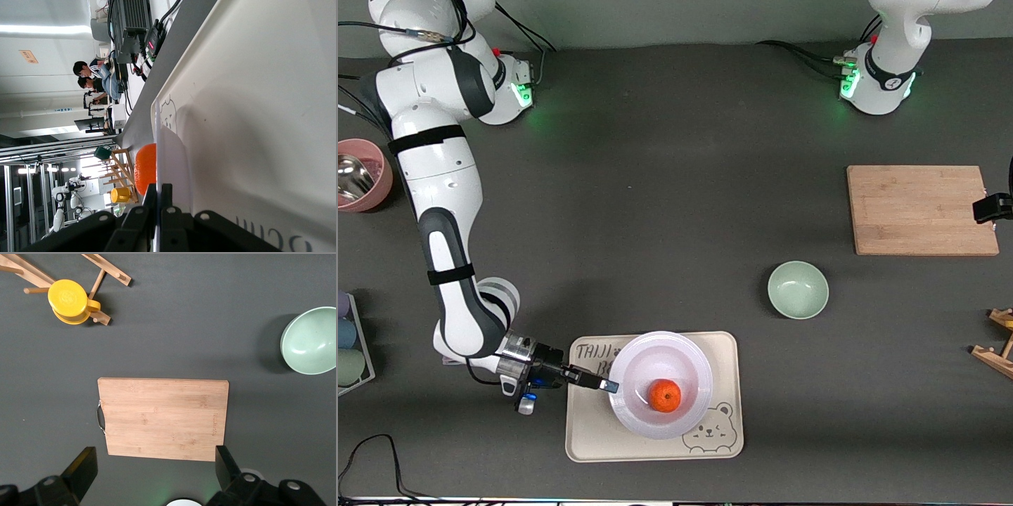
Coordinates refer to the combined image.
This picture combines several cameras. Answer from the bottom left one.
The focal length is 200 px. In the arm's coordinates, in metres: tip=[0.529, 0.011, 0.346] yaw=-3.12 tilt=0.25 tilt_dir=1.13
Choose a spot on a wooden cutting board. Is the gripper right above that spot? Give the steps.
Wooden cutting board: at (163, 417)
Going straight down, the gripper lands at: (181, 363)
Error right in the picture ≈ -0.046 m
Error up in the picture ≈ -0.145 m
Picture right, in the arm's axes = (cos(yaw), sin(yaw)) = (cos(-3.12), sin(-3.12)) = (-1.000, -0.022)
Picture up, in the arm's axes = (-sin(yaw), cos(yaw)) = (0.022, -1.000)
Move = error right × picture right + error up × picture up = -0.046 × (-1.000, -0.022) + (-0.145) × (0.022, -1.000) = (0.043, 0.146) m
New position = tip + move = (0.529, 0.011) + (0.043, 0.146) = (0.572, 0.157) m
Length of the move = √(0.043² + 0.146²) = 0.152 m
Lined up (within 0.02 m)? 0.152 ≥ 0.02, so no
